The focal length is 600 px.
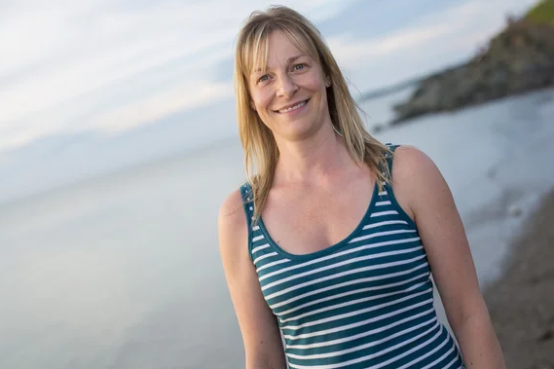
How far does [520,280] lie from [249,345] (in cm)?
536

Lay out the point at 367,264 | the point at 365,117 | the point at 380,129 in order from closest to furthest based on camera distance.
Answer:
the point at 367,264 → the point at 365,117 → the point at 380,129

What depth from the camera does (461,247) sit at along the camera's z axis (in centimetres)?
231

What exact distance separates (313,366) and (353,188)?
72cm

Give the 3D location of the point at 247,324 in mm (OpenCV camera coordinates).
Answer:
(-122, 588, 2501)

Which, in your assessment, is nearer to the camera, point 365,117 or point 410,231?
point 410,231

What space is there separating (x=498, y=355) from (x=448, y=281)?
35 centimetres

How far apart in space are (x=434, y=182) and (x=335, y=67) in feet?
2.26

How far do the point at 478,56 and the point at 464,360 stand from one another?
38.5 m

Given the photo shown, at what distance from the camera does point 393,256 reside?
2208mm

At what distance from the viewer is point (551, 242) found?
7575 mm

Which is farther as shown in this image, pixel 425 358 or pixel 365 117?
pixel 365 117

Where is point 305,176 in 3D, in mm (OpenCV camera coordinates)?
(123, -34, 2589)

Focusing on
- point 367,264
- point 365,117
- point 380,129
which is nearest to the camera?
point 367,264

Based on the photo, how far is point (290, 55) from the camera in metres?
2.45

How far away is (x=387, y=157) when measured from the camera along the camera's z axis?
2.39 meters

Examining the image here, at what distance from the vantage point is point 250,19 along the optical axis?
2.54m

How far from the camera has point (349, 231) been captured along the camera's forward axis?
231cm

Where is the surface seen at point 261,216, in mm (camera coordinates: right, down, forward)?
(-66, 136, 2523)

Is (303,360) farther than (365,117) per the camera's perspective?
No

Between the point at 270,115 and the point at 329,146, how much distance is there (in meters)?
0.29

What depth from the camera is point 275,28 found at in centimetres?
246

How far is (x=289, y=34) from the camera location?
245cm
